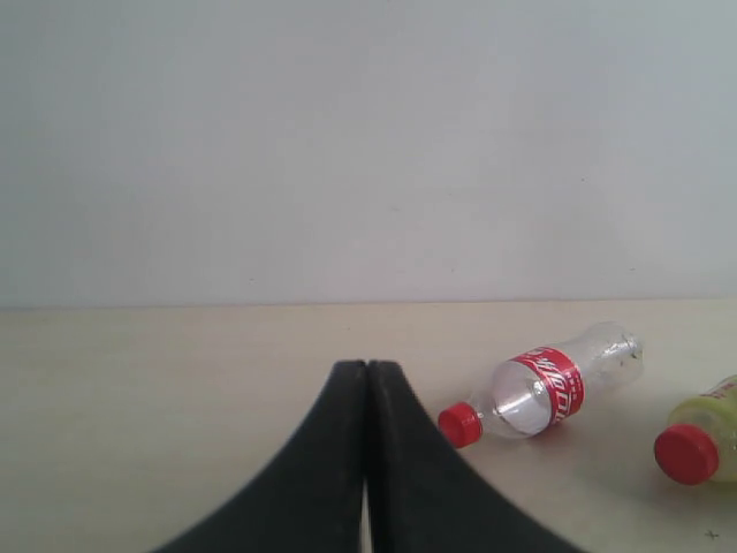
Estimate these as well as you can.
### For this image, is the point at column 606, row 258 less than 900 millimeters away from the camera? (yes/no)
yes

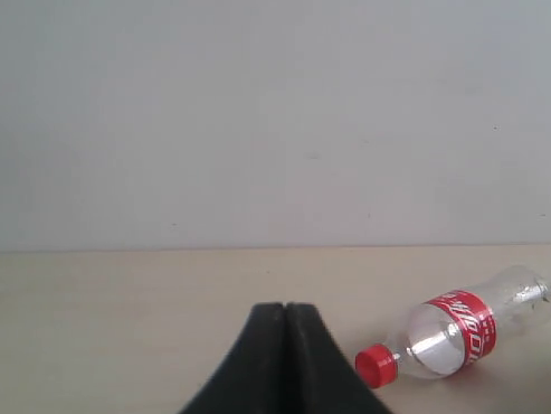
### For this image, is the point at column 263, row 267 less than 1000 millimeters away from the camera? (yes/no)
yes

